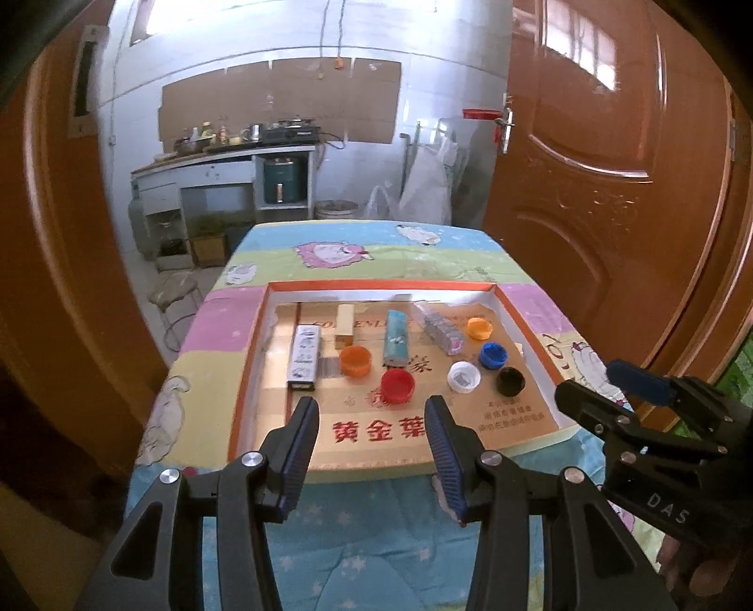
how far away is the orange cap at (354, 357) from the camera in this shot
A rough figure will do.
The distance between the lens and the orange cap at (354, 357) is 27 cm.

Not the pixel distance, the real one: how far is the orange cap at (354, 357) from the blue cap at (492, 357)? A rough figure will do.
The blue cap at (492, 357) lies at a distance from the orange cap at (354, 357) of about 15 cm.

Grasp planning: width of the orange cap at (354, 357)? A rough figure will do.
Edge to edge, the orange cap at (354, 357) spans 3 cm.

